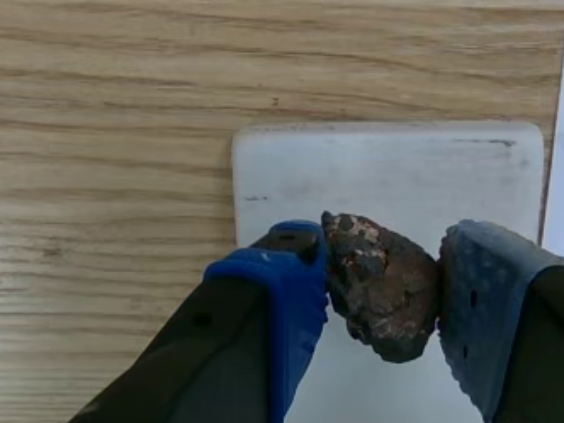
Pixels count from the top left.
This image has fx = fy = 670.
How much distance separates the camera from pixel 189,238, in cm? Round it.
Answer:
15
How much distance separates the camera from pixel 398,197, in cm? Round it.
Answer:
13
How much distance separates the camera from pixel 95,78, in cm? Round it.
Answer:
14
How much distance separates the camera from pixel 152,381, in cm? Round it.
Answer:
8
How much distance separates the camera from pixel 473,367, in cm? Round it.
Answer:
12
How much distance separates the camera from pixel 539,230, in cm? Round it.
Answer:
15
